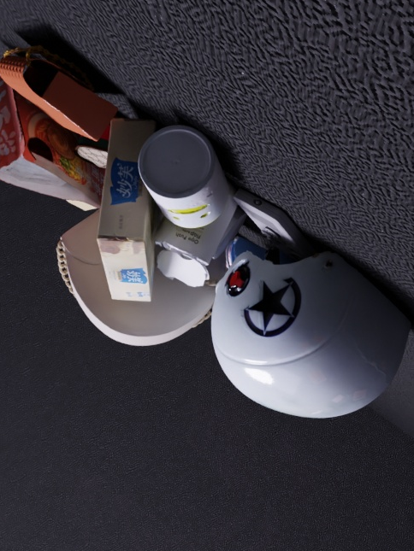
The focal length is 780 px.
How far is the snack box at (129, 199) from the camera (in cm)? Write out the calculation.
Opposite edges: (126, 119), (125, 301)
True size ≈ 22.2 cm
Size in pixels = √((126 - 125)² + (301 - 119)²) = 182 px
Depth = focal length × true size / size in pixels = 780 × 22.2 / 182 = 95.1 cm
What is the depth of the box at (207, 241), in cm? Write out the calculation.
Opposite edges: (230, 187), (180, 281)
True size ≈ 13.2 cm
Size in pixels = √((230 - 180)² + (281 - 187)²) = 106 px
Depth = focal length × true size / size in pixels = 780 × 13.2 / 106 = 97.1 cm
